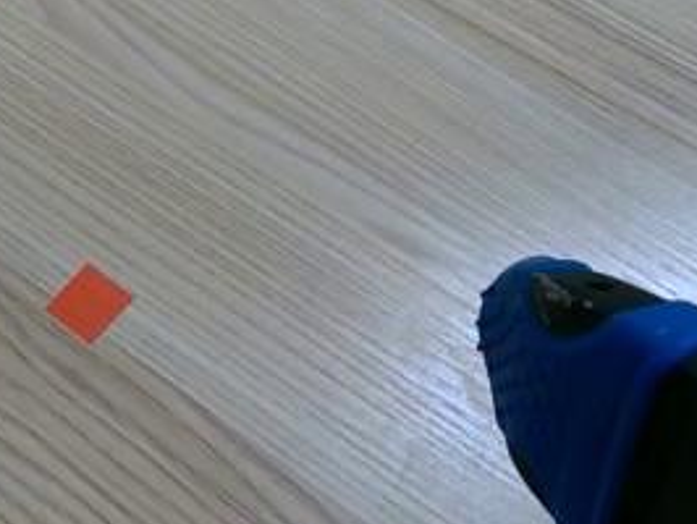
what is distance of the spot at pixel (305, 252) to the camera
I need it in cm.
I'd say 32.4 centimeters.

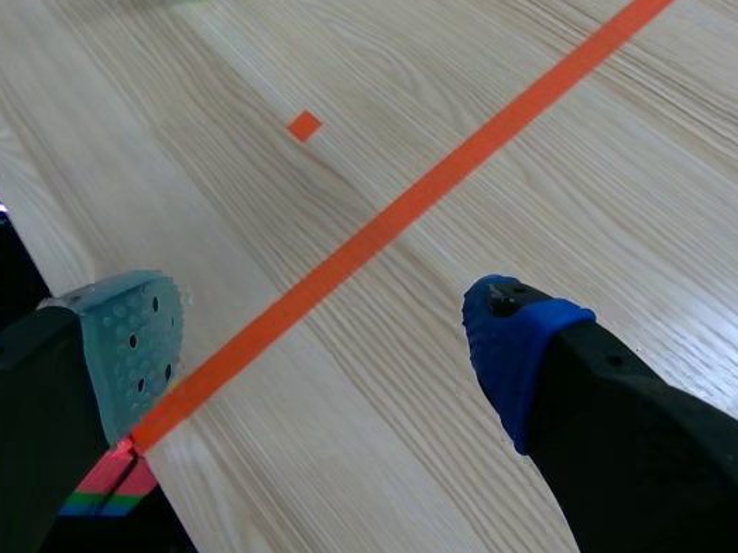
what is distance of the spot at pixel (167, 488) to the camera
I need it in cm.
I'd say 31.5 centimeters.

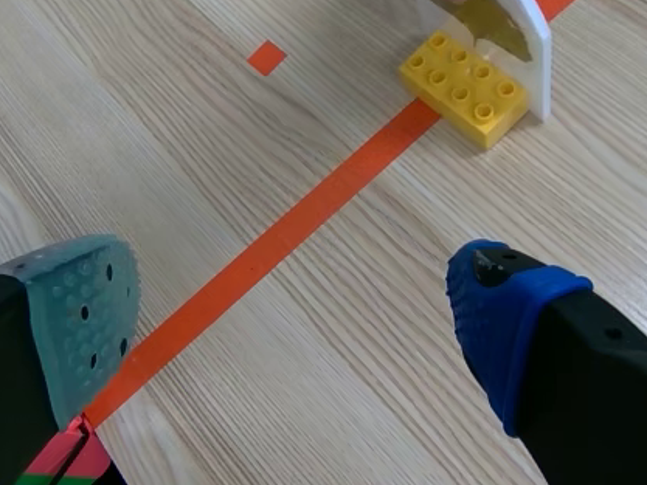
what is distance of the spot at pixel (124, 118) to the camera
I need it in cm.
I'd say 39.3 centimeters.

